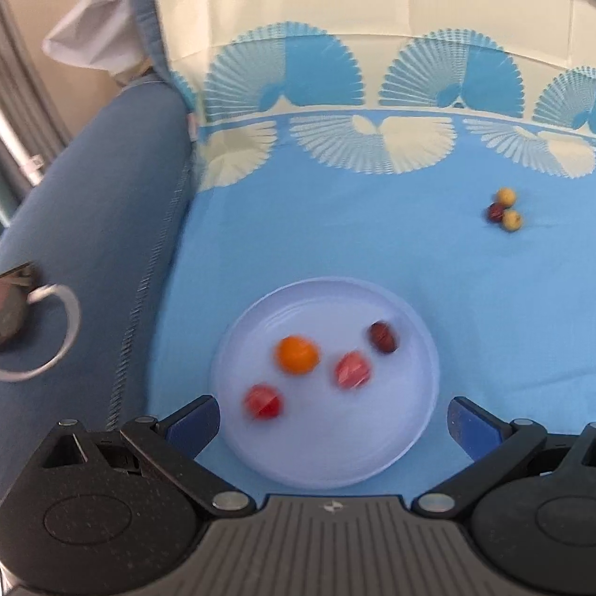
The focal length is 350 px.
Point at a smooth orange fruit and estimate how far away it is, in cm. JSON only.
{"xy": [297, 356], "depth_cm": 31.0}
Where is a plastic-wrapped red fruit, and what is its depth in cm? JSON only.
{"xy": [263, 400], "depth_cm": 29.2}
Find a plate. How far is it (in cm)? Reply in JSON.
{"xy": [331, 438], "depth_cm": 29.1}
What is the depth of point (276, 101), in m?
0.50
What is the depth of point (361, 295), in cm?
35.1
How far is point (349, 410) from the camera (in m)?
0.30
